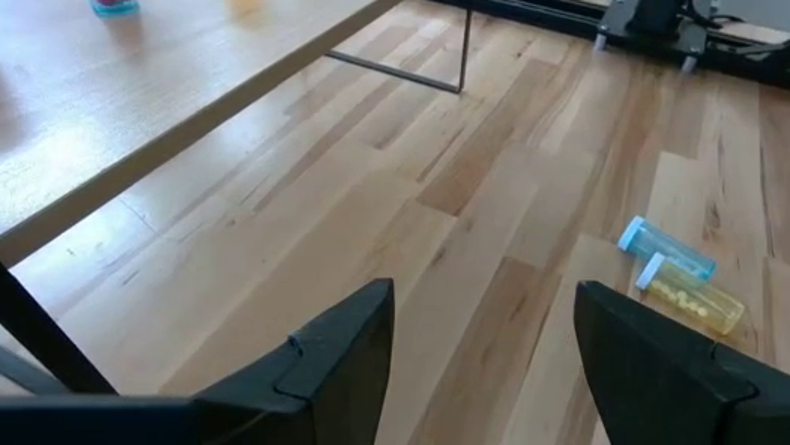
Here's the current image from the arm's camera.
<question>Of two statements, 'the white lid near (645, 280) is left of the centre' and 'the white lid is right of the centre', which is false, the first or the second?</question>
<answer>the first</answer>
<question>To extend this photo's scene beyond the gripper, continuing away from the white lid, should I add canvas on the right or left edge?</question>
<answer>left</answer>
